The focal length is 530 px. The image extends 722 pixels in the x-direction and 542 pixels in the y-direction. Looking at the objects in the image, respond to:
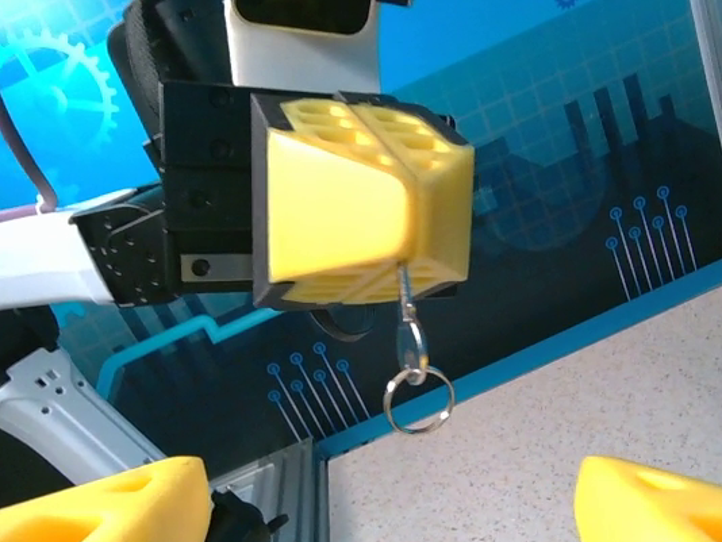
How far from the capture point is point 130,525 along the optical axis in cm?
6.9

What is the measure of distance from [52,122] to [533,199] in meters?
0.629

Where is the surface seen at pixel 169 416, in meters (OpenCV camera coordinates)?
(-0.280, 0.214, 0.778)

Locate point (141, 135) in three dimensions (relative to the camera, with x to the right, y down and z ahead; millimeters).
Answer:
(-274, -168, 674)

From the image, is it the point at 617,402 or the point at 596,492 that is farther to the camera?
the point at 617,402

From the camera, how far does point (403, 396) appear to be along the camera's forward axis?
794 mm

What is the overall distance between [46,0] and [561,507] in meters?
0.783

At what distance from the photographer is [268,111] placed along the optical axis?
131mm

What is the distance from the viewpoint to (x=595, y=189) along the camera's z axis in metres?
0.735

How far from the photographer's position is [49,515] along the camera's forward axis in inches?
2.86

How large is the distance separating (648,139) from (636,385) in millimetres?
352

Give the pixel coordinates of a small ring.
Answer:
(421,398)

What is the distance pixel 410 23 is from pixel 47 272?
0.527 m

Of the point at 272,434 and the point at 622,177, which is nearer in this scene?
the point at 622,177

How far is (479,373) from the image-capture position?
774mm

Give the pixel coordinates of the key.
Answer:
[408, 311]

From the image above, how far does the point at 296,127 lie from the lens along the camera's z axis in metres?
0.122

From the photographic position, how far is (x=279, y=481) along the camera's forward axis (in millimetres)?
718

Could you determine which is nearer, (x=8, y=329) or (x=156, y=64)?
(x=156, y=64)
